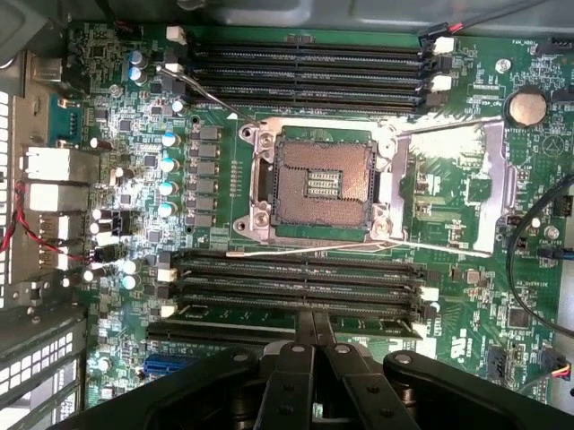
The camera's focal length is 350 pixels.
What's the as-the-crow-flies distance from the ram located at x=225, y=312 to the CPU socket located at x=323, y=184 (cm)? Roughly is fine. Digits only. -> 9
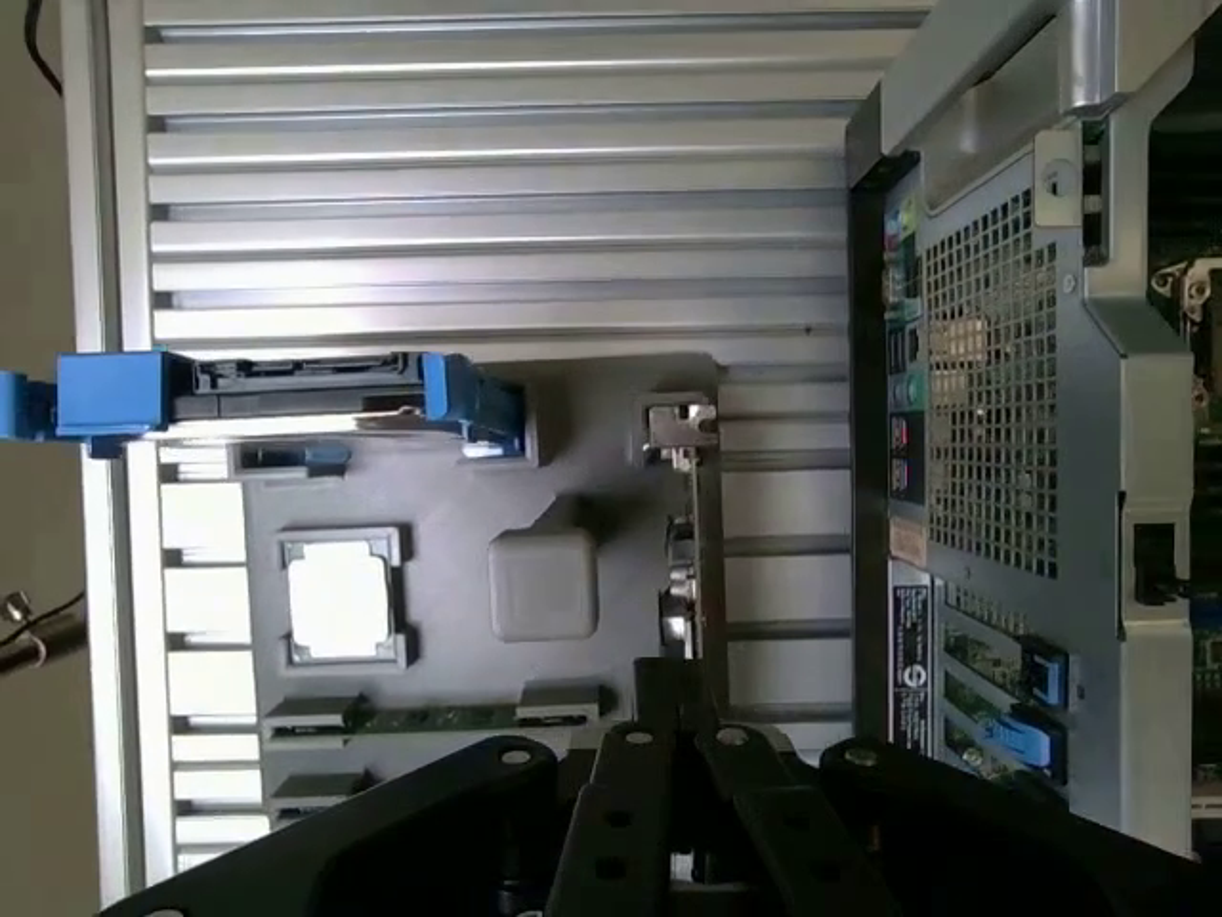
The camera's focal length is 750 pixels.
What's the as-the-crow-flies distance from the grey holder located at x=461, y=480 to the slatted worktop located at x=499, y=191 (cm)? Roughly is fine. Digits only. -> 13
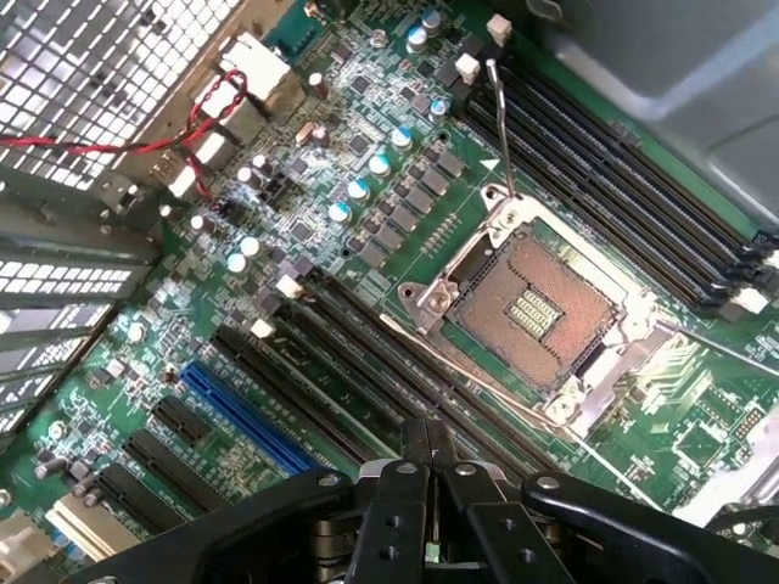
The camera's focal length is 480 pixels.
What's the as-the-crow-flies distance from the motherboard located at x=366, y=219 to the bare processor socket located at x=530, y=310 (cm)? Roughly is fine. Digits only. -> 8
